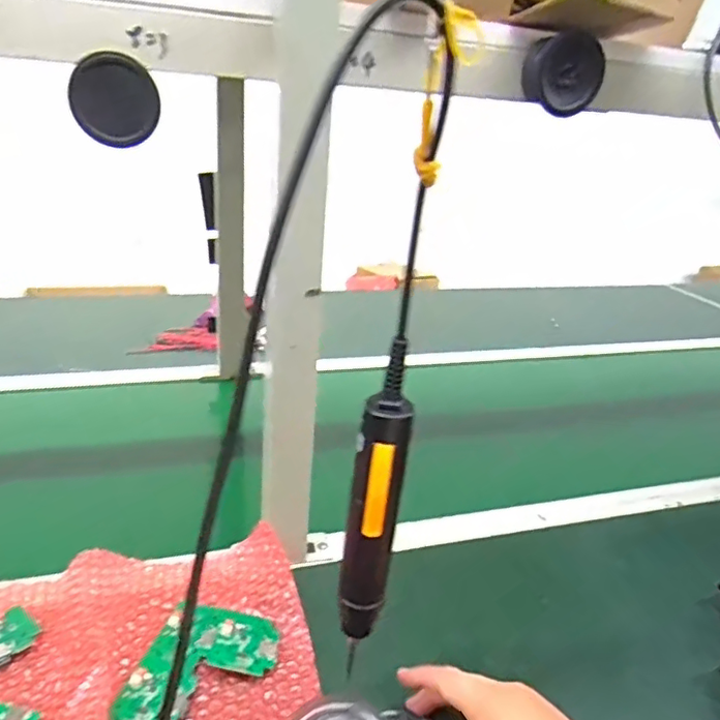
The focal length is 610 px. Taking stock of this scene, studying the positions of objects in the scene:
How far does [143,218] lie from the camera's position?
99.61 inches

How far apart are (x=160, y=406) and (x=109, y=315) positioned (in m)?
0.377

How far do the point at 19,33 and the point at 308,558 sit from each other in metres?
0.497

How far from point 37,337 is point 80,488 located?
372mm

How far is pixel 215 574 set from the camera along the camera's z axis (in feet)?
1.927

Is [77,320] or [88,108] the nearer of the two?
[88,108]

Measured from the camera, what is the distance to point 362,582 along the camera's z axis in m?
0.414

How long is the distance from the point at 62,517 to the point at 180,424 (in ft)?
0.853

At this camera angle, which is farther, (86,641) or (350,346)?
(350,346)

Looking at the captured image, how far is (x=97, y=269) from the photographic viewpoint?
103.12 inches

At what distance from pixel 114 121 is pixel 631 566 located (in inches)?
24.74

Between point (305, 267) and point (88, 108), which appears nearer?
point (88, 108)

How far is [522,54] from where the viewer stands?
20.28 inches

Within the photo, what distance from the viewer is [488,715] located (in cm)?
39.2

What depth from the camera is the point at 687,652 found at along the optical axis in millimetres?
558

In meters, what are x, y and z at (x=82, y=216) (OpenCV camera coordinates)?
(-1.151, -0.594, 2.534)

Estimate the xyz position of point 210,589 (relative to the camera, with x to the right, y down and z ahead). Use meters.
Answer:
(-0.141, 0.215, 0.575)

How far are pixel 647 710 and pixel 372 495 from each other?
1.152 ft

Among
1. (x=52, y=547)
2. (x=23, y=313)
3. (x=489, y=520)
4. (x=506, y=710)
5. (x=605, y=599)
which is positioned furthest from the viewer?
(x=23, y=313)

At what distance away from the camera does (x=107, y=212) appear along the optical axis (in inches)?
99.56

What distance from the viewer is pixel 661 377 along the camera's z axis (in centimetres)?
122.6

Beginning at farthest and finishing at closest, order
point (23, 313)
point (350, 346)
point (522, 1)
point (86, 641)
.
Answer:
point (350, 346)
point (23, 313)
point (522, 1)
point (86, 641)

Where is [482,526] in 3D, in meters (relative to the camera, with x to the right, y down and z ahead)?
(0.140, 0.190, 0.699)
